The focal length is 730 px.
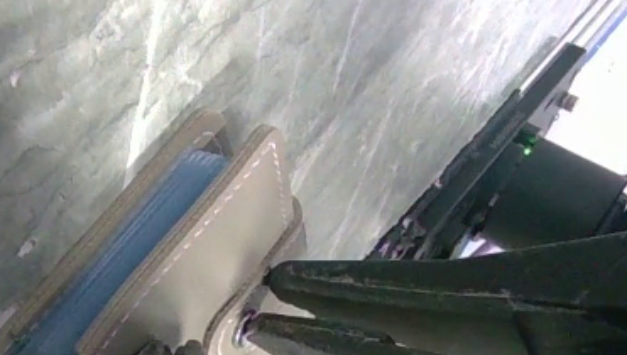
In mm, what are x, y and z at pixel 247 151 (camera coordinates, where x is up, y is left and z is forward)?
(5, 13, 138)

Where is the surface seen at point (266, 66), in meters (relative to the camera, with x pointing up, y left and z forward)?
(0.023, 0.011, 0.158)

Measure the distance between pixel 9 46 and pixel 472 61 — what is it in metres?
0.229

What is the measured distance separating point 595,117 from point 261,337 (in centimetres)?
62.3

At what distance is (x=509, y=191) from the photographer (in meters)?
0.396

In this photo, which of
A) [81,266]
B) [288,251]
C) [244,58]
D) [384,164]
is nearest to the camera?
[81,266]

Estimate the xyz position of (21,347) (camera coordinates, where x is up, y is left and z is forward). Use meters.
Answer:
(-0.030, 0.051, 0.120)

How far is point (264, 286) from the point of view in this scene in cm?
16.7

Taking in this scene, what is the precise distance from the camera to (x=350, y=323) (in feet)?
0.537

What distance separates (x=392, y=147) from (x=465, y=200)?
128 millimetres

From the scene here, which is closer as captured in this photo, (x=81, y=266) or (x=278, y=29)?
(x=81, y=266)

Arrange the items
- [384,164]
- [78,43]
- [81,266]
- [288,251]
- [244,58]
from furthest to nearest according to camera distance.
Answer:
[384,164] → [288,251] → [244,58] → [81,266] → [78,43]

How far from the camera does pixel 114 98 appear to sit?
11.9cm

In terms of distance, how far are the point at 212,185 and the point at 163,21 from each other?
31mm

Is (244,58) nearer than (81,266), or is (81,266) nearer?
(81,266)

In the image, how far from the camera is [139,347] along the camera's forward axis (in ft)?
0.433

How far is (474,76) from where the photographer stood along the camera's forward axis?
314 mm

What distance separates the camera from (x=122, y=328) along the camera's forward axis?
123 mm

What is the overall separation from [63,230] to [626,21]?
0.581m

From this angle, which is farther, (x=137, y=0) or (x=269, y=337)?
(x=269, y=337)

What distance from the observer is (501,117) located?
1.300 feet

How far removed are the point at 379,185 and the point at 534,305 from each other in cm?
14.0

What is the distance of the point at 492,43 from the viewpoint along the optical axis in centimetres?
31.1
